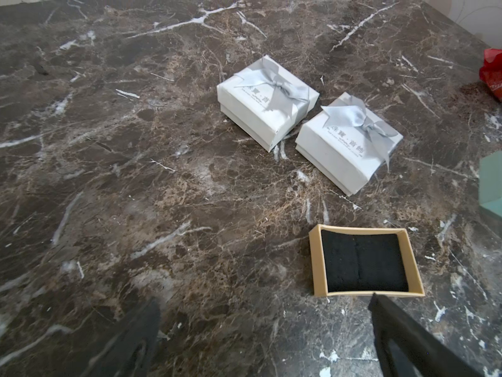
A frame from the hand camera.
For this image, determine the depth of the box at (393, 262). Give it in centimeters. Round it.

17 centimeters

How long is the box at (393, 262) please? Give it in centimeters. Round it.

8 centimeters

